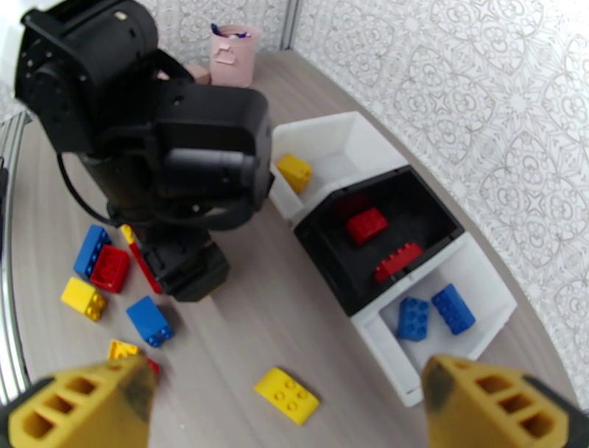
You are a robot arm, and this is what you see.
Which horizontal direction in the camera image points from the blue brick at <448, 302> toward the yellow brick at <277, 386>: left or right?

Left

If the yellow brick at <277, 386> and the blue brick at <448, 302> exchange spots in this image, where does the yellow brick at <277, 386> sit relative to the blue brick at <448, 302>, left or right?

Right

